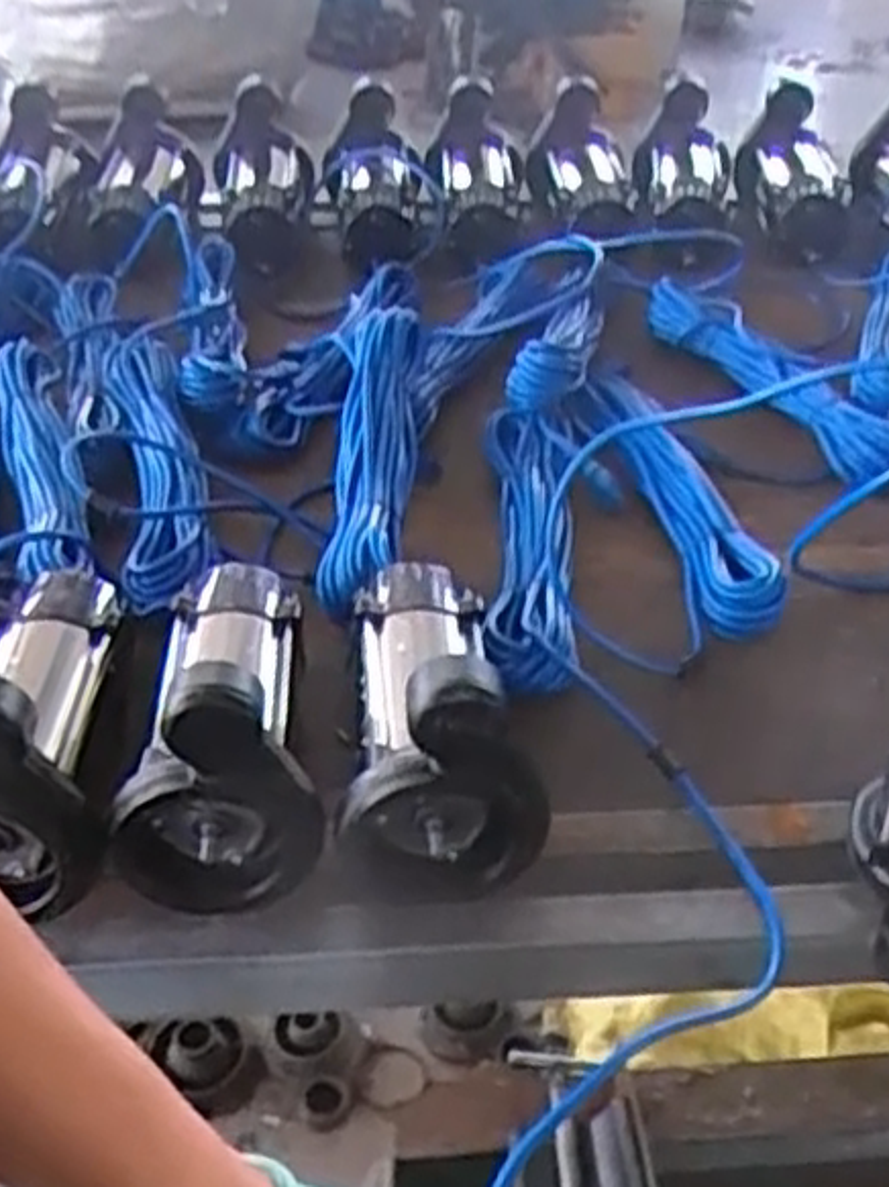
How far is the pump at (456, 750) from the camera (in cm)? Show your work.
Endpoints: (446, 567), (422, 890)
True span ≈ 20.4 cm
Span in the image = sqrt((446 - 422)^2 + (890 - 567)^2) = 324 px
Focal length ≈ 1290 px
Depth = focal length * true span / span in the image = 1290 * 20.4 / 324 = 81.2 cm
